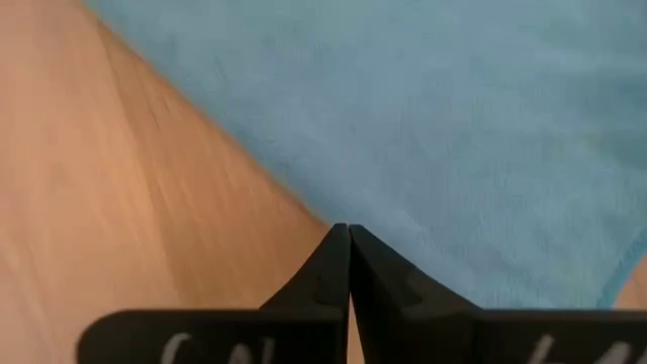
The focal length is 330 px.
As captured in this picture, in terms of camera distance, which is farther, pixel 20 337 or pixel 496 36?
pixel 496 36

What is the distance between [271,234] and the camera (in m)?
0.131

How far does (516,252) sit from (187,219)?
0.138 m

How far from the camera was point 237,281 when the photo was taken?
0.129 m

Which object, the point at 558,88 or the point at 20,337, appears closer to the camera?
the point at 20,337

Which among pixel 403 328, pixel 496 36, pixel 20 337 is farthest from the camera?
pixel 496 36

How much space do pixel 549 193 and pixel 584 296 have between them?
47 millimetres

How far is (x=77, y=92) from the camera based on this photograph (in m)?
0.129

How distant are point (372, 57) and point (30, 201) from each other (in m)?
0.147

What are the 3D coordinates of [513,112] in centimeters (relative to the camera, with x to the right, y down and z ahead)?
(8.3, -3.1, 14.4)

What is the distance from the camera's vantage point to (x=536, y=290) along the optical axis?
5.49 inches

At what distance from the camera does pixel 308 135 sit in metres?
0.134

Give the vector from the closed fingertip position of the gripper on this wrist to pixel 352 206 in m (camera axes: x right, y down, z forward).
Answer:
(0.001, -0.009, 0.024)

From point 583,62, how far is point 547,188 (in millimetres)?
61

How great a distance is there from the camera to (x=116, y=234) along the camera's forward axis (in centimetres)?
12.5

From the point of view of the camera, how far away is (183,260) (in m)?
0.127

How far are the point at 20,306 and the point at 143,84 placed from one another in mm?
95

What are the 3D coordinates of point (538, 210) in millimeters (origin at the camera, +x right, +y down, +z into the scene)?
(94, 12, 143)

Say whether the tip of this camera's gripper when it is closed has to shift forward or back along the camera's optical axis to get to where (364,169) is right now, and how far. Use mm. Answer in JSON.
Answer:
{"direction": "forward", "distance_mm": 26}

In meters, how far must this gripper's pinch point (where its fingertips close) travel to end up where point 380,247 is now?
0.028

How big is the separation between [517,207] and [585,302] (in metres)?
0.051

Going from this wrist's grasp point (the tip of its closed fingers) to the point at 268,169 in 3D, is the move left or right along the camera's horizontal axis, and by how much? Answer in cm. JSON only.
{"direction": "left", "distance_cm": 3.3}

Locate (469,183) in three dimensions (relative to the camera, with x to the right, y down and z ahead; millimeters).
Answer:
(62, 0, 140)

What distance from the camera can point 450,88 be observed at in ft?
0.464

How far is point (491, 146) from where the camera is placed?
14.2 centimetres

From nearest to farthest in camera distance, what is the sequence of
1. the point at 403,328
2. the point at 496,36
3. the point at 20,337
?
the point at 403,328
the point at 20,337
the point at 496,36
